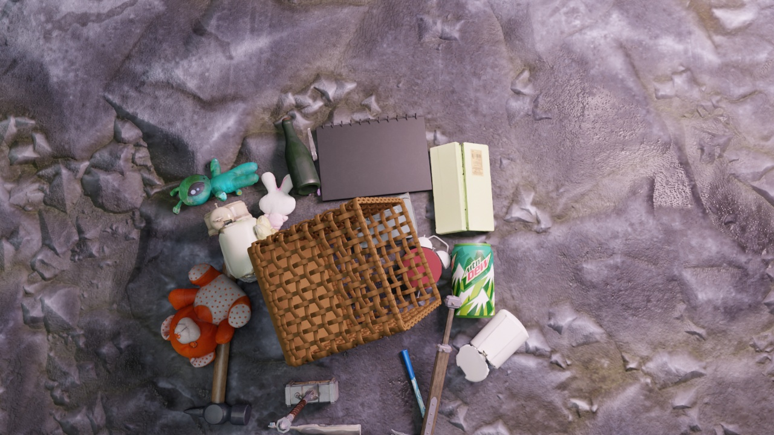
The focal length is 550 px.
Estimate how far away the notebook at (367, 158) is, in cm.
117.4
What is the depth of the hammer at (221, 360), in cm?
112.3
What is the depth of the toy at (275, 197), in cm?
115.5
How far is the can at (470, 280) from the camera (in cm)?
110.3
